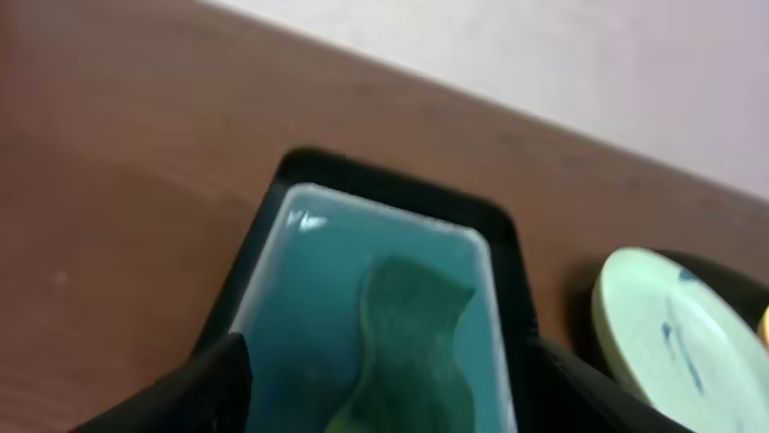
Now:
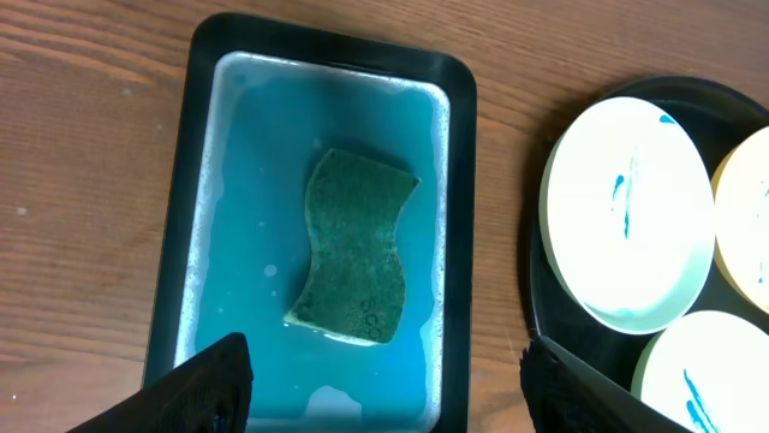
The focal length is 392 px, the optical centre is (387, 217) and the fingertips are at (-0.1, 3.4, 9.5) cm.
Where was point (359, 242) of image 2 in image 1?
[419, 342]
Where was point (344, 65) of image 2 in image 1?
[395, 208]
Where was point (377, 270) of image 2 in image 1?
[441, 375]
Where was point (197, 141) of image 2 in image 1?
[260, 240]
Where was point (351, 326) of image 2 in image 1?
out of view
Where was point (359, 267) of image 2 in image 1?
[422, 367]
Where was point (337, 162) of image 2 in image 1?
[395, 264]
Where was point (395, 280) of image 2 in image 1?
[462, 391]
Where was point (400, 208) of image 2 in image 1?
[459, 317]
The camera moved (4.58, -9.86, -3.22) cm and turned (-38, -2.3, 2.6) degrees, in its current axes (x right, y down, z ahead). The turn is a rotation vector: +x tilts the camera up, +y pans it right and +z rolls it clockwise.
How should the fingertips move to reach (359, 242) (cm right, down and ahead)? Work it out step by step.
Same point in image 1: (419, 342)
Lens distortion: small
With the camera's turn undone = (419, 342) rotated by (38, 2.3, -2.6) degrees = (436, 70)
Shift in y = 70 - 242 = -172 px
Pixels from centre = 70 - 217 = -147 px
Depth = (focal length × move down - pixels from centre × move ahead) / shift = (392 × (-9.86) - (-147) × (-3.22)) / (-172) = (-3865.12 - 473.34) / (-172) = -4338.46 / (-172) = 25.2 cm
Right of the camera = (x - centre x) × depth / focal length = (359 - 387) × 25.2 / 392 = -1.8 cm
Down from the camera = (y - centre y) × depth / focal length = (242 - 217) × 25.2 / 392 = 1.6 cm
From the fingertips = (right, down, depth) - fingertips = (-1.8, 1.6, 25.2) - (-0.1, 3.4, 9.5) = (-1.7, -1.8, 15.7) cm
Would the fingertips close on that exact spot? no
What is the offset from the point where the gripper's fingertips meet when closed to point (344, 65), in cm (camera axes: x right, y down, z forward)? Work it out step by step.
Same point in image 1: (395, 208)
Lens distortion: small
With the camera's turn undone = (395, 208) rotated by (38, 2.3, -2.6) degrees = (408, -105)
Shift in y = -105 - 65 = -170 px
Pixels from centre = -105 - 217 = -322 px
Depth = (focal length × move down - pixels from centre × move ahead) / shift = (392 × (-9.86) - (-322) × (-3.22)) / (-170) = (-3865.12 - 1036.84) / (-170) = -4901.96 / (-170) = 28.8 cm
Right of the camera = (x - centre x) × depth / focal length = (344 - 387) × 28.8 / 392 = -3.2 cm
Down from the camera = (y - centre y) × depth / focal length = (65 - 217) × 28.8 / 392 = -11.2 cm
From the fingertips = (right, down, depth) - fingertips = (-3.2, -11.2, 28.8) - (-0.1, 3.4, 9.5) = (-3.1, -14.6, 19.3) cm
Would the fingertips close on that exact spot? no
